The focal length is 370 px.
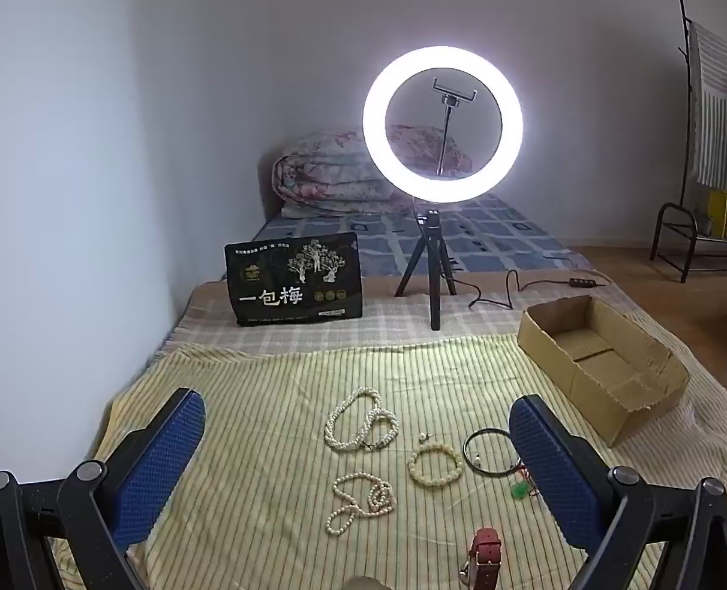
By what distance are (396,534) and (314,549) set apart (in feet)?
0.259

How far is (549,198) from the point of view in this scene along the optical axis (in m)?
1.792

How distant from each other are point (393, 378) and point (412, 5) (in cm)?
169.1

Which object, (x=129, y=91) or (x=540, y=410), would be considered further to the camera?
(x=129, y=91)

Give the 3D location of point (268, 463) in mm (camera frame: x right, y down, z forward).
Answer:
(-105, 189, 373)

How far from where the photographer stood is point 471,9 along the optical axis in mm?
1324

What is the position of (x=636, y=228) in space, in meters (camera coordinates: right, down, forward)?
(1.727, -0.412, 1.846)

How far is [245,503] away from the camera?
0.325 meters

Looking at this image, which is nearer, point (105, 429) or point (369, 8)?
point (105, 429)

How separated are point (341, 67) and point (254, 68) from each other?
51.7cm

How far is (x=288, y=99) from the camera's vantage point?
153.4 cm

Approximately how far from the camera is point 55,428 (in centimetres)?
30.0

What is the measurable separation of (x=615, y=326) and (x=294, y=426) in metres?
0.523

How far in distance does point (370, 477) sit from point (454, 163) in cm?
116.3

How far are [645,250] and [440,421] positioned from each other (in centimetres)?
225.9

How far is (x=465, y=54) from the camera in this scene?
1.506ft

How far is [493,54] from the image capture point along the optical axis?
56.63 inches

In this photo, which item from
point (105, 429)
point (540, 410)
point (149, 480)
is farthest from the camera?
point (105, 429)

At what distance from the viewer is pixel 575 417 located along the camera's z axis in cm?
40.5

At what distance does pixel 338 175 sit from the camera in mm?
1285

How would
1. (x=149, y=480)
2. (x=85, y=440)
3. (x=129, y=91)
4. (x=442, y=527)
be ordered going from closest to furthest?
(x=149, y=480) < (x=442, y=527) < (x=85, y=440) < (x=129, y=91)

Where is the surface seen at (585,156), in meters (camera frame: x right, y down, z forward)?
(1.229, -0.755, 1.668)

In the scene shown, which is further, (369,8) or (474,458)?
(369,8)
